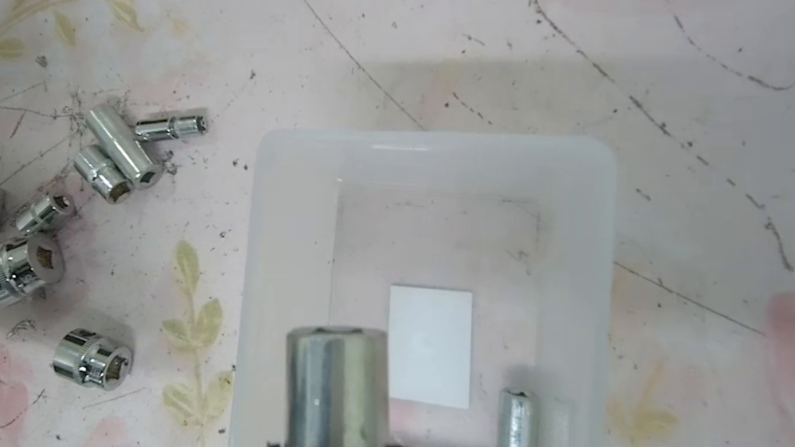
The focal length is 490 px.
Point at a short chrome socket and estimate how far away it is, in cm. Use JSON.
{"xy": [88, 358], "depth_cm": 24.1}
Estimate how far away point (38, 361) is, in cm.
27.7
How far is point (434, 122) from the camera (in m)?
0.223
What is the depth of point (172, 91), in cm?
26.7
